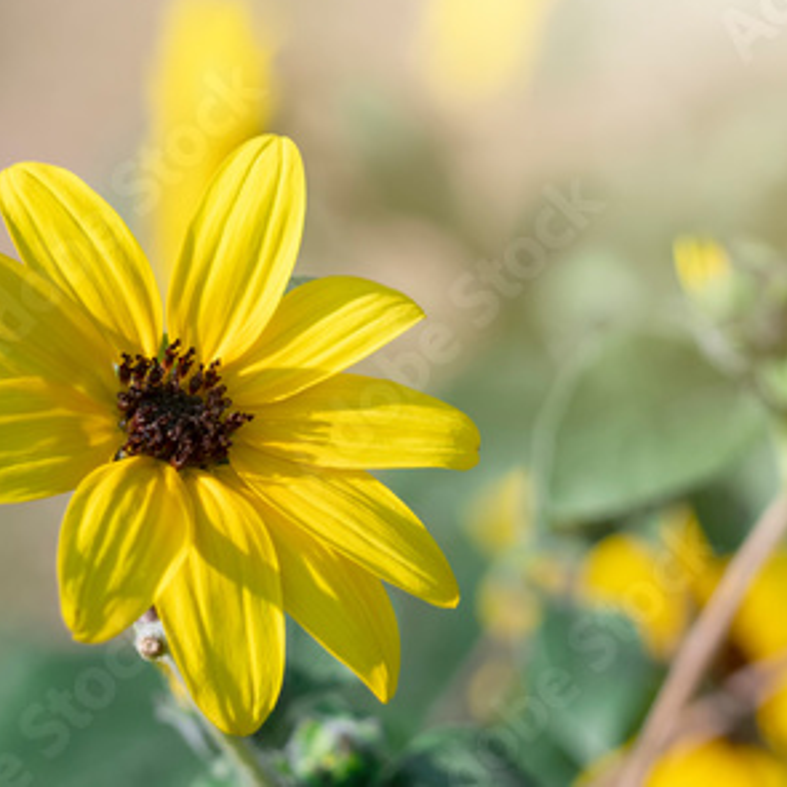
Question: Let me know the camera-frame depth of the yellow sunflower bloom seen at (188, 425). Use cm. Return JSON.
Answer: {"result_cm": 22.5}

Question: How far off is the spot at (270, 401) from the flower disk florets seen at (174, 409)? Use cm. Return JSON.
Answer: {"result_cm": 1.1}

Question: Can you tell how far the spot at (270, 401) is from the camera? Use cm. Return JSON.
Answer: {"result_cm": 22.7}

